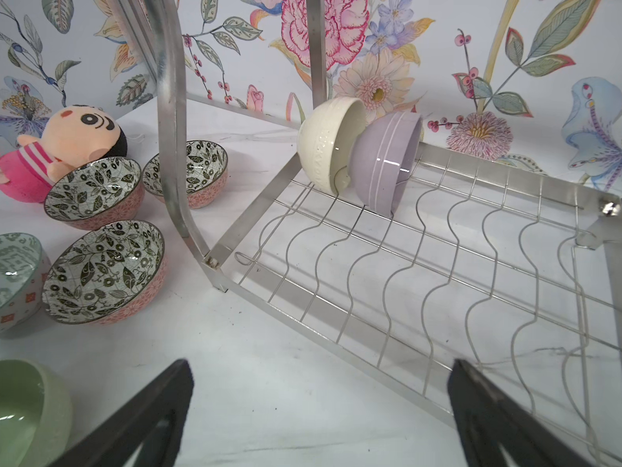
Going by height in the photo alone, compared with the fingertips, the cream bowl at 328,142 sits higher.
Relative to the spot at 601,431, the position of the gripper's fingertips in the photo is higher.
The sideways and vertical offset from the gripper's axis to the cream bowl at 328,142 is 1.5 centimeters right and 3.2 centimeters up.
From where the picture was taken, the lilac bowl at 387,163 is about 26.1 centimeters away.
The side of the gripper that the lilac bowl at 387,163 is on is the right.
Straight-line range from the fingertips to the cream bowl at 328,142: 23.2 centimeters.
